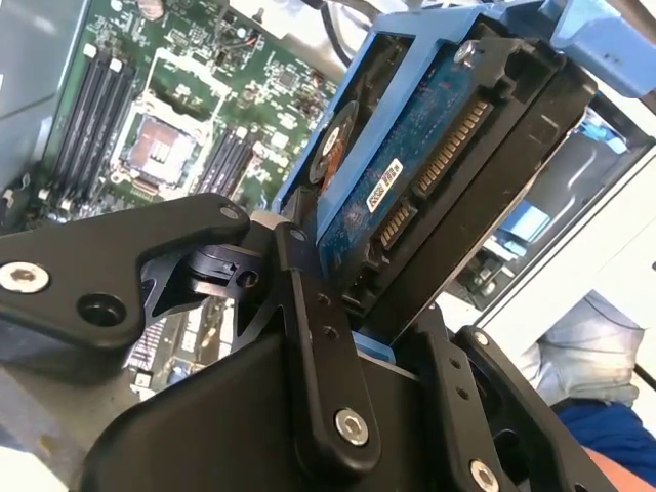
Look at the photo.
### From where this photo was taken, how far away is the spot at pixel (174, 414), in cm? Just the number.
6.2

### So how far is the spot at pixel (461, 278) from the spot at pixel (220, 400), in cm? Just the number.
35.7

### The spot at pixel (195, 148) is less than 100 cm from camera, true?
yes

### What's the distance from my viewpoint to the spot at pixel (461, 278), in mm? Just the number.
392

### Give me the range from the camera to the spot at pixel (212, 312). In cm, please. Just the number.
47.6

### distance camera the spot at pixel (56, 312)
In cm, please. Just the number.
6.2

